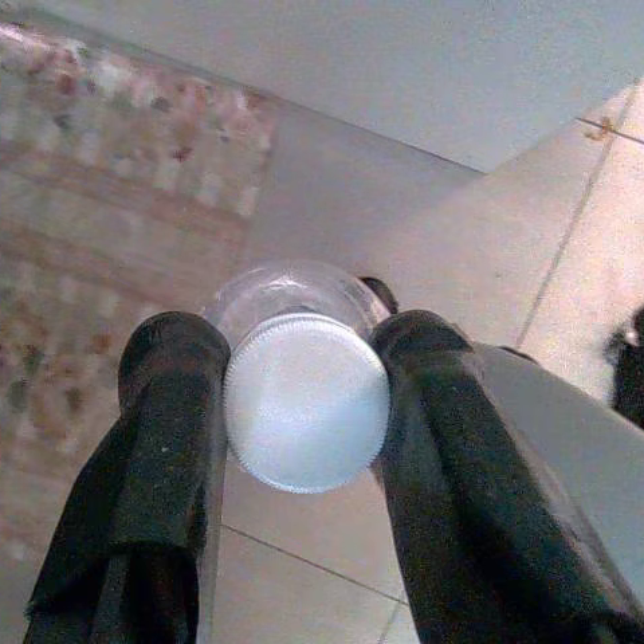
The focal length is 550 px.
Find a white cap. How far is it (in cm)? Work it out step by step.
Location: (307, 389)
Edge pixels: (306, 313), (306, 491)
Span in the image = 491 - 313 = 178 px
True span: about 2.9 cm
Distance from the camera = focal length * true span / span in the image = 550 * 2.9 / 178 = 9.0 cm
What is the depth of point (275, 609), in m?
0.685
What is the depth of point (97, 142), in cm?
64.1
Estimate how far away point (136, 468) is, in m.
0.061
